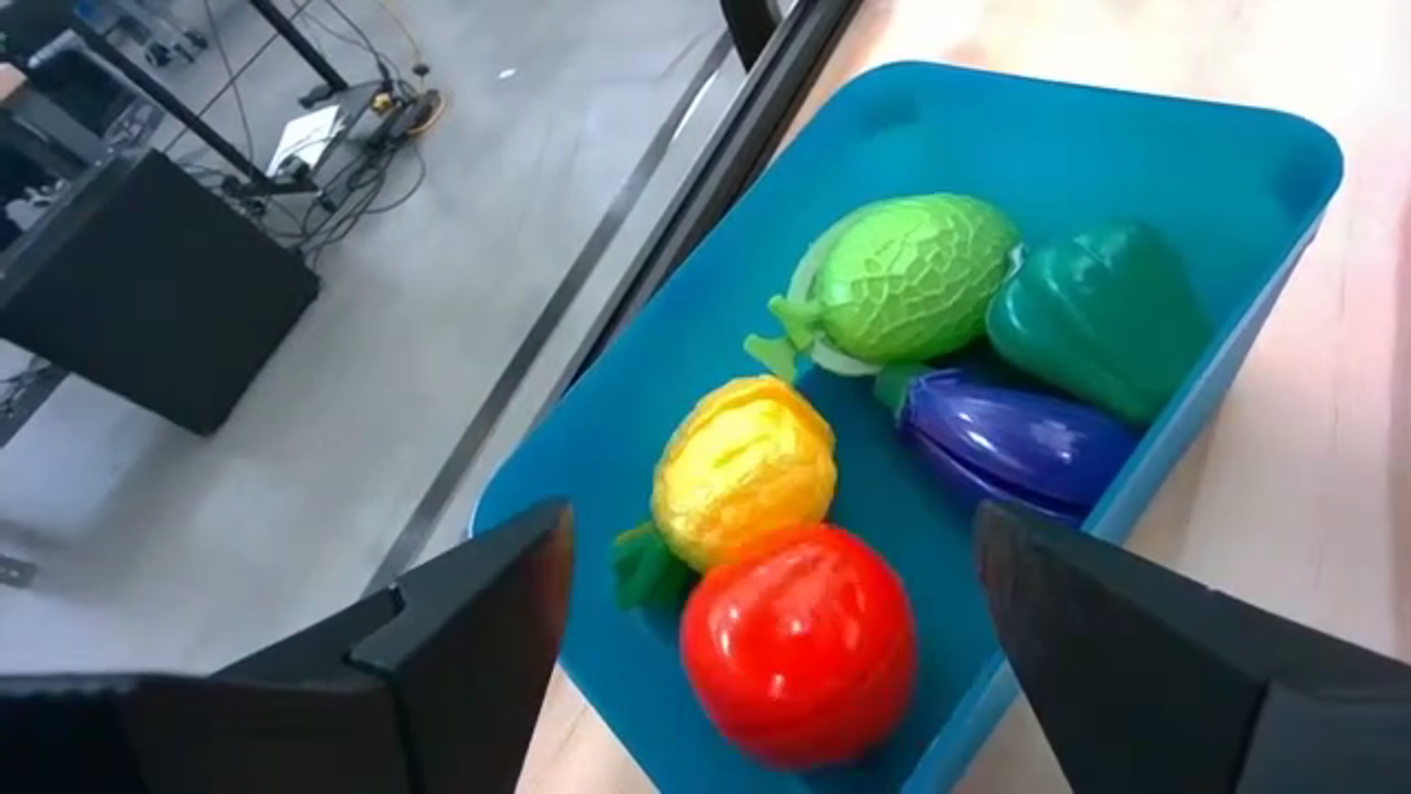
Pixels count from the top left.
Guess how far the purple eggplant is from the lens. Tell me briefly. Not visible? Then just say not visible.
The z-distance from the camera to the purple eggplant is 176mm.
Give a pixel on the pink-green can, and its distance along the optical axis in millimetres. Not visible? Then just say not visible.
not visible
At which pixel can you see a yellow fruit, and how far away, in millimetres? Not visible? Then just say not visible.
(746, 468), 188mm
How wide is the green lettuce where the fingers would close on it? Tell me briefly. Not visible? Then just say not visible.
Width-wise, the green lettuce comes in at 47mm.
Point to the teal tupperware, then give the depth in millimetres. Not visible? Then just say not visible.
(1235, 199), 167mm
